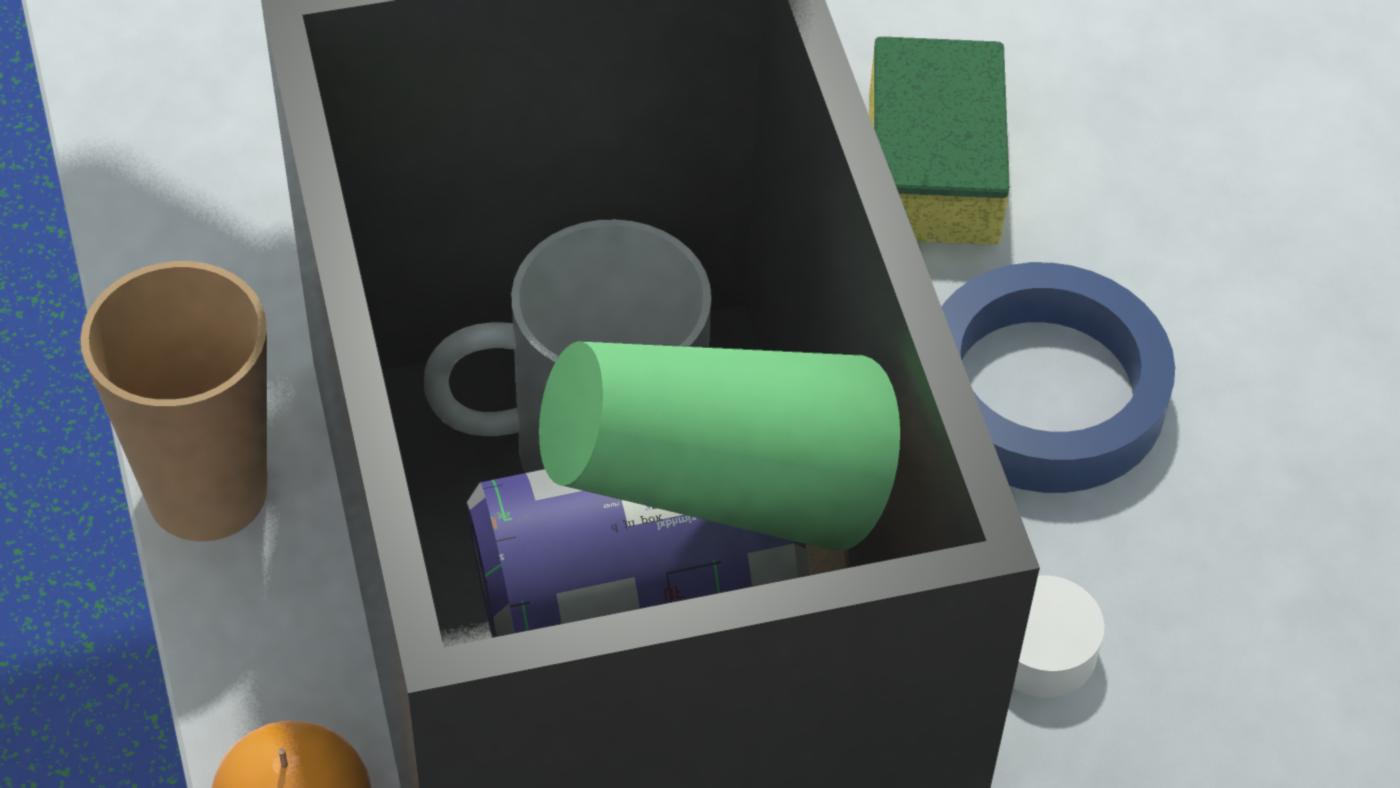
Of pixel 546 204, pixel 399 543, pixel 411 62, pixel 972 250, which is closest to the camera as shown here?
pixel 399 543

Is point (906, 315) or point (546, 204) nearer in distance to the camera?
point (906, 315)

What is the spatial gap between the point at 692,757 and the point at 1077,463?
289 mm

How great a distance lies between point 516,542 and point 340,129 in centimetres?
18.8

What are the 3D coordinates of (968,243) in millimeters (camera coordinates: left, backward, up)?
(-119, -1229, 67)

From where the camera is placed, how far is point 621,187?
44.16 inches

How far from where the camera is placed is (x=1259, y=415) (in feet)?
3.869

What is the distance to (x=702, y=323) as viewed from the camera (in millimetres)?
1072

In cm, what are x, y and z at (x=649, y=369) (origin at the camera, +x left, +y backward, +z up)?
(1.6, -90.4, 0.8)

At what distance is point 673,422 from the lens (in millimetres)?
900

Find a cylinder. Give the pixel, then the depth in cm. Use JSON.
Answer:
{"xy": [1059, 639], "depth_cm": 108.6}

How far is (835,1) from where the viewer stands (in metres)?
1.319

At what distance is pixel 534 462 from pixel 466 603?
6.4cm

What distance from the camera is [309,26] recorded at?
1.008m

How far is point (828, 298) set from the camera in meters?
1.036

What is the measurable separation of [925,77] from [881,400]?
0.339 meters

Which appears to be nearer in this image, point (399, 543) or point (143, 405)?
point (399, 543)

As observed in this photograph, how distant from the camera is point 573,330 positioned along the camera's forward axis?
1.148 metres
